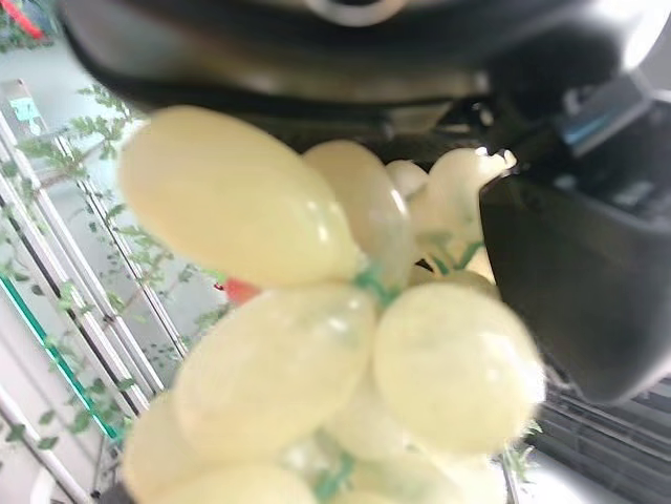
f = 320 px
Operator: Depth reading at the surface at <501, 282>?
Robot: 7.5 centimetres from the camera.
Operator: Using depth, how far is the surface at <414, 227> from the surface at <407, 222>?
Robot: Looks like 2.5 centimetres.
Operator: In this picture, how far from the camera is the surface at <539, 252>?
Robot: About 6.5 centimetres from the camera.
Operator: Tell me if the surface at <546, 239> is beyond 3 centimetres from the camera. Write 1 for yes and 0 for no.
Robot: 1
